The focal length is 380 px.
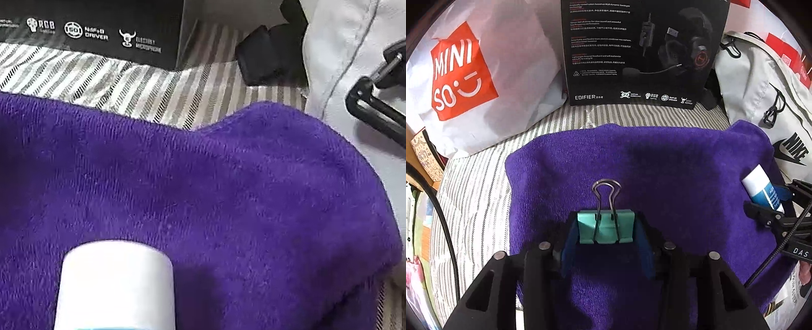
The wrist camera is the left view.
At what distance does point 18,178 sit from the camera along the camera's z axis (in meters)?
0.14

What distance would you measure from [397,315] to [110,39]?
0.21 meters

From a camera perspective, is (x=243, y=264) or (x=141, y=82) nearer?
(x=243, y=264)

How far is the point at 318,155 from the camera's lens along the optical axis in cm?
14.1

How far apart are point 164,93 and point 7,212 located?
0.11 meters

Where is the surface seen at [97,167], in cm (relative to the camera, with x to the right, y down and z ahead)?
(-4.0, 0.1, 14.3)

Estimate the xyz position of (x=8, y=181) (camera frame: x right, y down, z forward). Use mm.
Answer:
(-81, 4, 145)

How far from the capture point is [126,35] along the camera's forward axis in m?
0.22

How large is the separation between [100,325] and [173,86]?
0.16 m

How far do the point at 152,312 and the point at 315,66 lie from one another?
11.8 cm

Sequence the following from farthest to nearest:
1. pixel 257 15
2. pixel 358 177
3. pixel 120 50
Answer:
pixel 257 15, pixel 120 50, pixel 358 177

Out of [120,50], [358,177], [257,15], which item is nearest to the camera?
[358,177]

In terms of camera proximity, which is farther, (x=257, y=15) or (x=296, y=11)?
(x=257, y=15)

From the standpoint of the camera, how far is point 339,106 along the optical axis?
14.1cm

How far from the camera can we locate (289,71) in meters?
0.24

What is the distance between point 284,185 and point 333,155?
0.076ft

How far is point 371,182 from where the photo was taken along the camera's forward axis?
129 mm

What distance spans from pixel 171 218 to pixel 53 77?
0.13 m

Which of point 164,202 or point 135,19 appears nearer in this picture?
point 164,202

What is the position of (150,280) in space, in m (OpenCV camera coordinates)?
(-0.014, 0.031, 0.100)

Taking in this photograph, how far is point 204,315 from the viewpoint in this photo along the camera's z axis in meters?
0.13

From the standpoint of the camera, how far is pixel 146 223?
14.3cm

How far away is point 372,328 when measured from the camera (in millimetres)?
107
